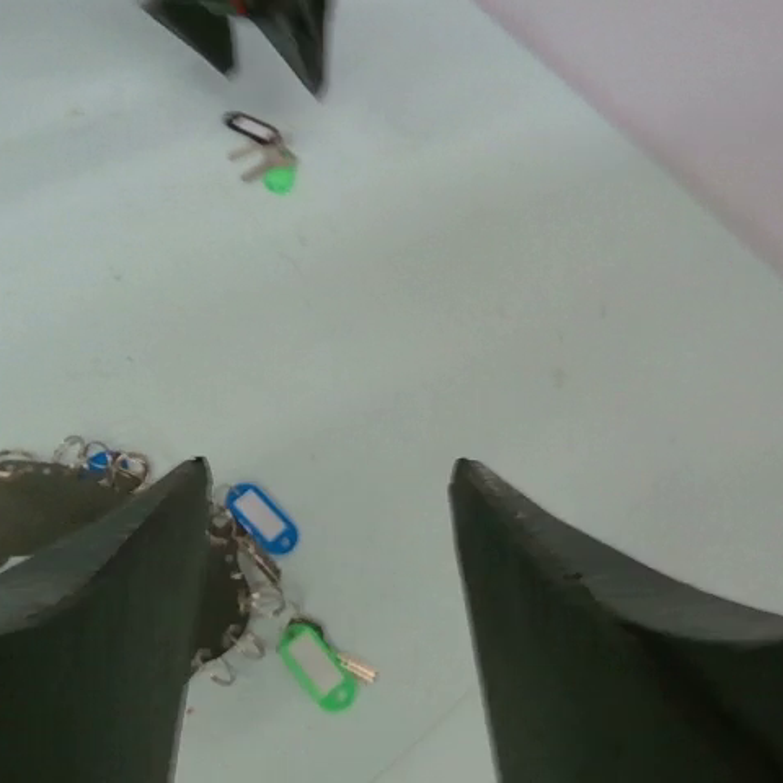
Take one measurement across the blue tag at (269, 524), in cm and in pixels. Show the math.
True size ≈ 5.0 cm
Edges: (232, 486), (293, 550)
Size in pixels = √((293 − 232)² + (550 − 486)²) = 88 px
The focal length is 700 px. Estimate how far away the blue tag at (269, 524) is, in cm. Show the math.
Distance = focal length × true size / size in pixels = 700 × 5.0 / 88 = 39.8 cm
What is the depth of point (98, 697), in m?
0.078
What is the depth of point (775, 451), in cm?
50.0
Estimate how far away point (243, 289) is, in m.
0.485
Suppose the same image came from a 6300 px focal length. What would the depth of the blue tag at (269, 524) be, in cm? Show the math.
Distance = focal length × true size / size in pixels = 6300 × 5.0 / 88 = 358.0 cm
